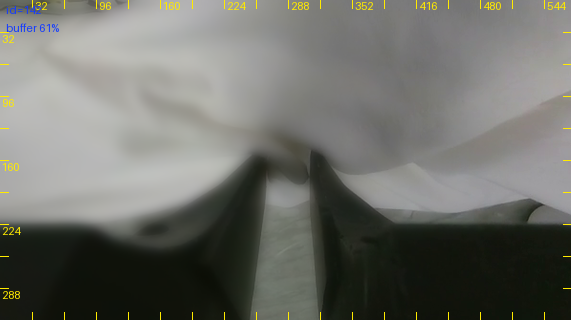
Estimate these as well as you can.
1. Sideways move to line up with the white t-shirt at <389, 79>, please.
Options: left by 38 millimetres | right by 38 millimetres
right by 38 millimetres
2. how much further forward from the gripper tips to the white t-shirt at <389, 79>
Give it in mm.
18 millimetres
